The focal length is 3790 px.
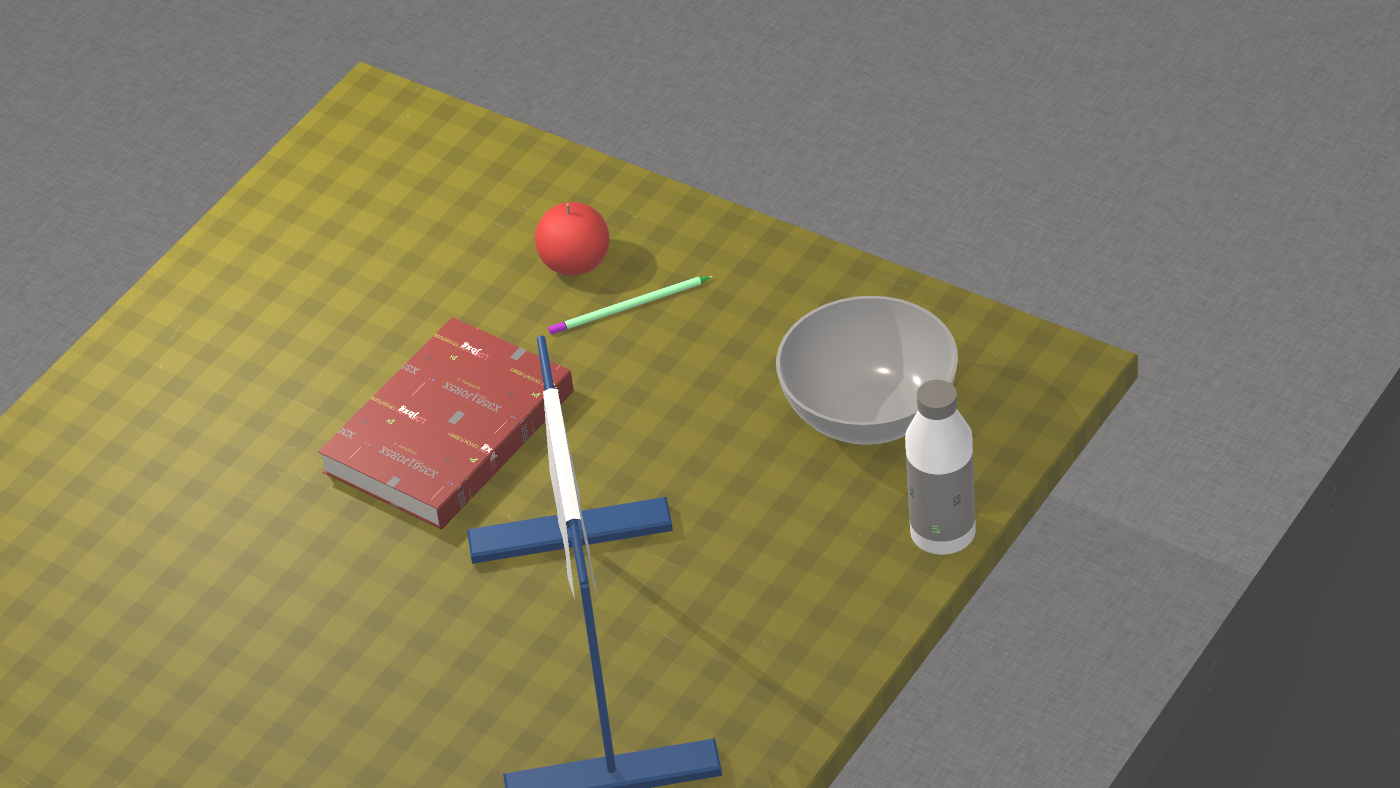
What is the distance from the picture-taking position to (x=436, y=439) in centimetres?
304.7

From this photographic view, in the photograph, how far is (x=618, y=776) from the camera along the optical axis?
2.807m

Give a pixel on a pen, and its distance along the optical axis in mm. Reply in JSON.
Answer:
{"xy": [627, 304], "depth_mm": 3166}

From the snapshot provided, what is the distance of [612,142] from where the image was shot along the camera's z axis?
4.354 meters

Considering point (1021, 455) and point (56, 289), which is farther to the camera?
point (56, 289)

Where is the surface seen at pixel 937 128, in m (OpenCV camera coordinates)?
(0.271, -0.303, 4.328)

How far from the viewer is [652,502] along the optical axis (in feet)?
9.835

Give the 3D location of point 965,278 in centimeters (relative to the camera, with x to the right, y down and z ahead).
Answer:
(29.1, -12.6, 415.3)

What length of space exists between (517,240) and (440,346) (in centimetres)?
16.1

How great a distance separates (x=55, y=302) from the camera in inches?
166.82

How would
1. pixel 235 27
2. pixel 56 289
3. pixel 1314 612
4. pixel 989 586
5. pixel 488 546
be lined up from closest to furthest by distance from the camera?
pixel 1314 612, pixel 488 546, pixel 989 586, pixel 56 289, pixel 235 27

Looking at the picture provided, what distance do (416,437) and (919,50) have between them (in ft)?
4.994

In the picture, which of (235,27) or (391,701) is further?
(235,27)

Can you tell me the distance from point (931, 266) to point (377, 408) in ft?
4.000

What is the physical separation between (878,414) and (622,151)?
133.8 centimetres

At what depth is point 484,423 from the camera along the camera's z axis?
10.024ft

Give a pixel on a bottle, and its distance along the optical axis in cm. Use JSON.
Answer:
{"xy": [940, 472], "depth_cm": 288.5}

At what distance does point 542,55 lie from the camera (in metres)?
4.471

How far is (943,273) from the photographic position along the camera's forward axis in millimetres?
4161
